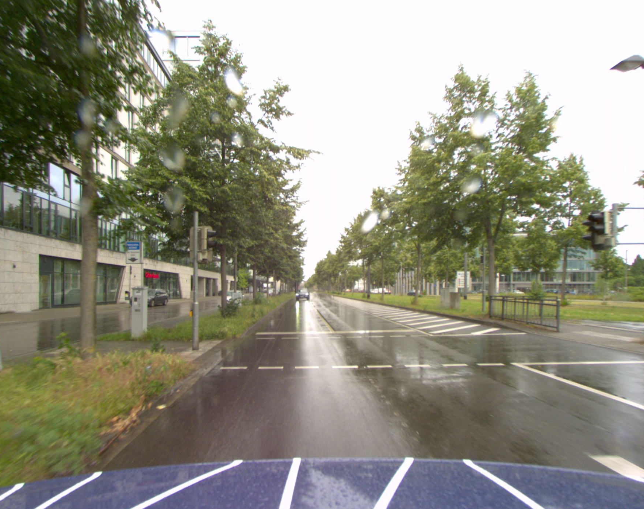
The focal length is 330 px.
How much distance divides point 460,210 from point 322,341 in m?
11.0

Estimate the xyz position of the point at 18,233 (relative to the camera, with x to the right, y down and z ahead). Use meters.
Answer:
(-17.77, -1.24, 18.31)

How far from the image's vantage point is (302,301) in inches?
1906

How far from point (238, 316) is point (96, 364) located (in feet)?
31.0

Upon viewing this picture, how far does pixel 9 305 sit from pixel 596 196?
37426 millimetres

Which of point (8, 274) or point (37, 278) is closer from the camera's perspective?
point (8, 274)

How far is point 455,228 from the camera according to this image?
1702 centimetres

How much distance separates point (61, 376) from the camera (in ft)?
14.2

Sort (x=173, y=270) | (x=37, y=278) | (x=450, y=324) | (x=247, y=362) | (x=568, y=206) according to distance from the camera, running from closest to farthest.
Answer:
(x=247, y=362) < (x=450, y=324) < (x=37, y=278) < (x=568, y=206) < (x=173, y=270)

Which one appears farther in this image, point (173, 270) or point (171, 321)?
point (173, 270)

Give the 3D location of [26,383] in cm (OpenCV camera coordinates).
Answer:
(-398, 173, 400)

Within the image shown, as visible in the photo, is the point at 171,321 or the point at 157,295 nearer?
the point at 171,321

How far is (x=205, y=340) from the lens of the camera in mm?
9738

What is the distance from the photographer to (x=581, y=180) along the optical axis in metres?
24.3

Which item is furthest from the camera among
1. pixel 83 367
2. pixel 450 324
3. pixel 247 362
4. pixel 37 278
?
pixel 37 278

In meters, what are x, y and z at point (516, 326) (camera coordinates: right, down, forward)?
(6.14, 2.38, 10.93)

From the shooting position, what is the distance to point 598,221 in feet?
27.8

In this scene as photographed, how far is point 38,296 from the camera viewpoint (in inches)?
753

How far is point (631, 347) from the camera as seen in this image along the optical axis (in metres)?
7.42

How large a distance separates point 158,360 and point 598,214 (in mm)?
10256

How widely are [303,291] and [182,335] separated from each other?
126ft

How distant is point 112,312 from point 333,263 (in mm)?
55958

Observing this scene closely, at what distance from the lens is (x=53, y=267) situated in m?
21.0
